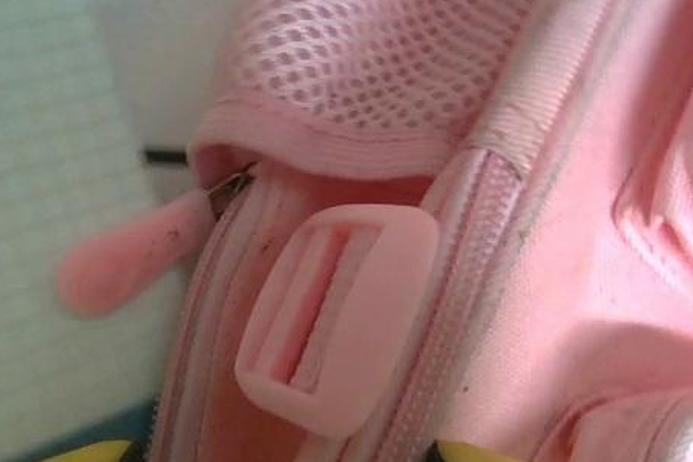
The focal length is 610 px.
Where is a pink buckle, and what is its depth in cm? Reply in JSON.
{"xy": [338, 326], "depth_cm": 9.6}
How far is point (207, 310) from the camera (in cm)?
11.4
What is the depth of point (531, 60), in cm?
10.5
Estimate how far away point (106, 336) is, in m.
0.118
